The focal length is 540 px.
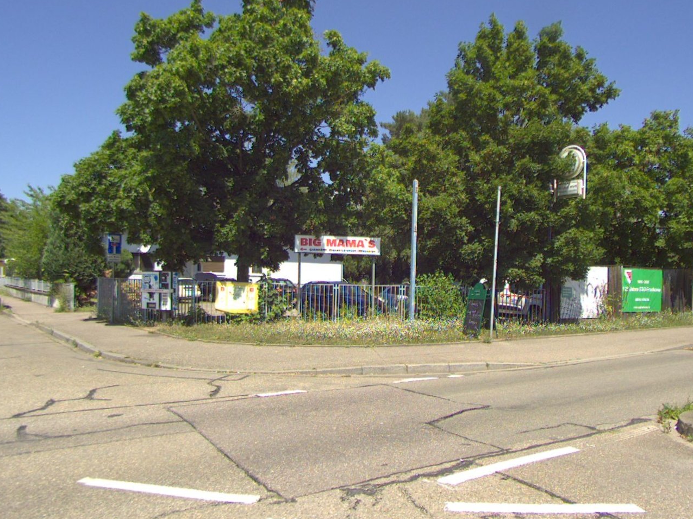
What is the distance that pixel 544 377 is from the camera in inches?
336

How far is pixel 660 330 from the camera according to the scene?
51.0 ft

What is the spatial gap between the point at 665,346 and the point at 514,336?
376cm

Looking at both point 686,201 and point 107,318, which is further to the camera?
point 686,201

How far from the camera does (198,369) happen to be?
9251 mm

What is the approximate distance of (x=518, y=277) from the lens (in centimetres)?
1573

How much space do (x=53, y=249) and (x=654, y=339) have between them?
23561 millimetres

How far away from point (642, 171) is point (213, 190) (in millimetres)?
16754

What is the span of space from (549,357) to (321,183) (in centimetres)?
862

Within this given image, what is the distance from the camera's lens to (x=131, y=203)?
43.8 feet

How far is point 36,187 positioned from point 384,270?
2891cm

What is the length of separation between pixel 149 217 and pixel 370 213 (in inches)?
241

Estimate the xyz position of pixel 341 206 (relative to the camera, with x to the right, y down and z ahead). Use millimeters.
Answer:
(-176, -1609, 16993)

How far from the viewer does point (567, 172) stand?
15.9 m

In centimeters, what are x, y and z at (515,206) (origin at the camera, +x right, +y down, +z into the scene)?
(475, -144, 1521)

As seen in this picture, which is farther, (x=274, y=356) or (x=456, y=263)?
(x=456, y=263)

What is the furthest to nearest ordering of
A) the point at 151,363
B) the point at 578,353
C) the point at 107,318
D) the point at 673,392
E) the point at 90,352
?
the point at 107,318 > the point at 578,353 > the point at 90,352 > the point at 151,363 > the point at 673,392

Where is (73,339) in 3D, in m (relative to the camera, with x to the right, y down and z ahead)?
(-6.18, 1.72, 11.91)

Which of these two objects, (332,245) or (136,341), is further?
(332,245)

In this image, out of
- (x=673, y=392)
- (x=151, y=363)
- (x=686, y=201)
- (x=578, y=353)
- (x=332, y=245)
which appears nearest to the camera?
(x=673, y=392)

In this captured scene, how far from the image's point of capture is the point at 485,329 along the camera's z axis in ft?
43.6

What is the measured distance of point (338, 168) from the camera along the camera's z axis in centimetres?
1621

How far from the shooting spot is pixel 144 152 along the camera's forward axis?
14.4 meters
